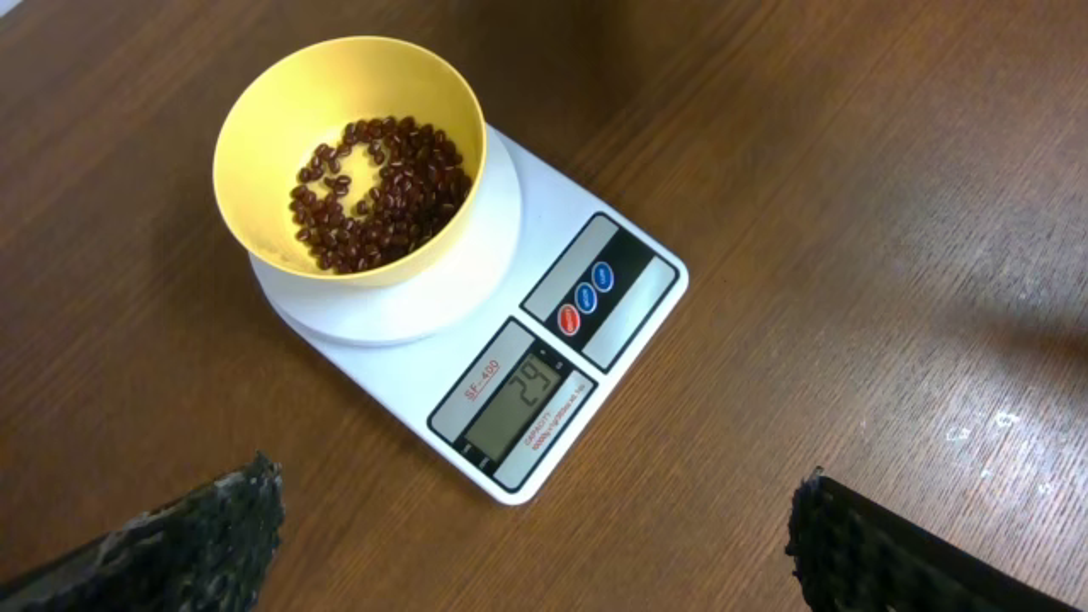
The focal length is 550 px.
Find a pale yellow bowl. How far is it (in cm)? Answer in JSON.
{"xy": [364, 77], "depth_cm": 26.9}
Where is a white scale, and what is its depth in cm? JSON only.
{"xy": [488, 347], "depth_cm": 27.6}
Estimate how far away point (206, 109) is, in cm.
35.1
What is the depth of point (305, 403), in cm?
29.4
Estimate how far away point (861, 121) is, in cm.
33.0
